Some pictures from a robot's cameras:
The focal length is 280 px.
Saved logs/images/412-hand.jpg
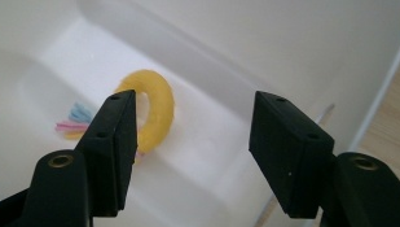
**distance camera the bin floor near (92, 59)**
Close to 28.0 centimeters.

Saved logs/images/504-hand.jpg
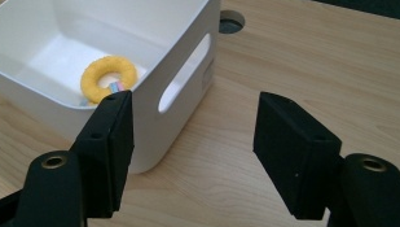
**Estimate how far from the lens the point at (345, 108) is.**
Maybe 32.8 centimeters.

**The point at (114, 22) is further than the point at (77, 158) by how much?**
31.8 centimeters behind.

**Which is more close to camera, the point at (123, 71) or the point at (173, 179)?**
It looks like the point at (173, 179) is nearer.

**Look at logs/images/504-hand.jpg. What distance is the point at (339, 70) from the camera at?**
It's 35.4 centimeters away.

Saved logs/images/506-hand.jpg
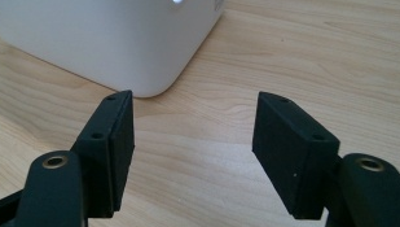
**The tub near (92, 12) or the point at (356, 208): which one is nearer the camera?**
Should be the point at (356, 208).

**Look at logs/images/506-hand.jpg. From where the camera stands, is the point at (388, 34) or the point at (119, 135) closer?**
I'd say the point at (119, 135).

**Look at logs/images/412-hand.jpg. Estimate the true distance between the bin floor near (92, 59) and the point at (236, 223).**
Approximately 20.7 centimeters.

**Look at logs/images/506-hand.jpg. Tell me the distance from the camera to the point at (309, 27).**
Around 30.6 centimeters.

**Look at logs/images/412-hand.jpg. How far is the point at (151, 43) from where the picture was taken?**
28.4 centimeters from the camera.

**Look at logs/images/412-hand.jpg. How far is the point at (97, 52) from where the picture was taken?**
Close to 28.2 centimeters.

